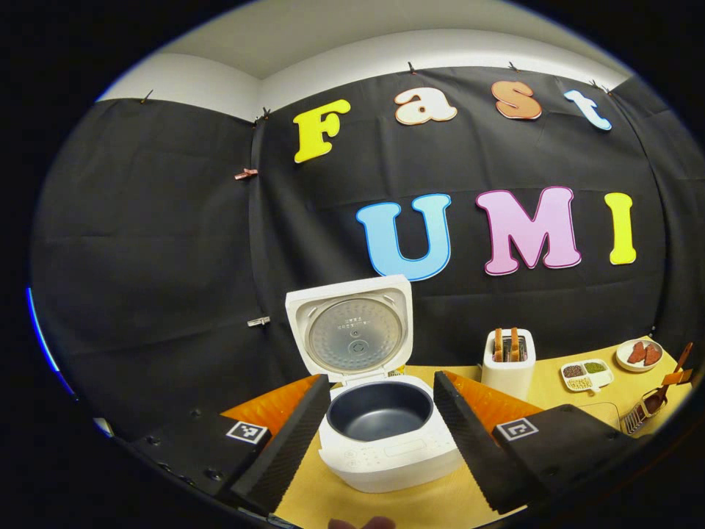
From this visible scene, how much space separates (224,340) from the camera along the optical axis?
0.80 meters

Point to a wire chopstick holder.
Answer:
(637,420)

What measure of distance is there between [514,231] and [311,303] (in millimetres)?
651

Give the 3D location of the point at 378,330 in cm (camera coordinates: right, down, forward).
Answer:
(5.2, 15.3, 46.0)

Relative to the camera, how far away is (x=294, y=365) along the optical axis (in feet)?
3.25

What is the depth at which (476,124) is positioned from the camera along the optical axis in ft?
2.02

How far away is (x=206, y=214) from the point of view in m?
0.82

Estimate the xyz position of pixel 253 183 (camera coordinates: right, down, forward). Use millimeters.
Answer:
(-488, -444, 1012)

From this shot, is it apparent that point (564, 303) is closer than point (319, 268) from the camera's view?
Yes

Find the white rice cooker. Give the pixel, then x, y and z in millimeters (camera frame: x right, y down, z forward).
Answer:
(385, 441), at (45, 331, 281)

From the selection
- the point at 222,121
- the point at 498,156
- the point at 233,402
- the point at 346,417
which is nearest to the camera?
the point at 346,417

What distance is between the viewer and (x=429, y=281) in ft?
2.49

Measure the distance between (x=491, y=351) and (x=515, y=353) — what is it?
0.225 feet

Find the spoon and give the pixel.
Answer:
(672, 375)

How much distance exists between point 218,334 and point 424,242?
34.38 inches

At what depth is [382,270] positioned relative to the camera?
0.82 meters

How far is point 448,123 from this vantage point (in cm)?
66.6

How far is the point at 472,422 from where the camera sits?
0.228ft

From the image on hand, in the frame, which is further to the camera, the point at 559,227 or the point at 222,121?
the point at 222,121

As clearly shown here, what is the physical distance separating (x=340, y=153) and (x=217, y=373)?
1.11 meters
